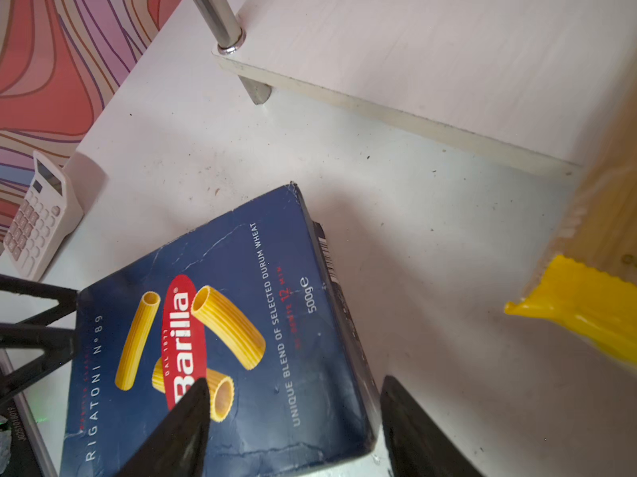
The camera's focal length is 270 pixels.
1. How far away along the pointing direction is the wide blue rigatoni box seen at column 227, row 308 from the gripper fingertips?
7 cm.
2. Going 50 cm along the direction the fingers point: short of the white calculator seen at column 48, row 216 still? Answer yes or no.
No.
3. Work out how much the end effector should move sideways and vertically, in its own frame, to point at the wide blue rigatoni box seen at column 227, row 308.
4 cm left, then 2 cm down.
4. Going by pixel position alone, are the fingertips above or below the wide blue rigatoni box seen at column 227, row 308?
Below.
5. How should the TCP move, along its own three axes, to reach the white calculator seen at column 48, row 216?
31 cm left, then 5 cm down, then 27 cm forward.
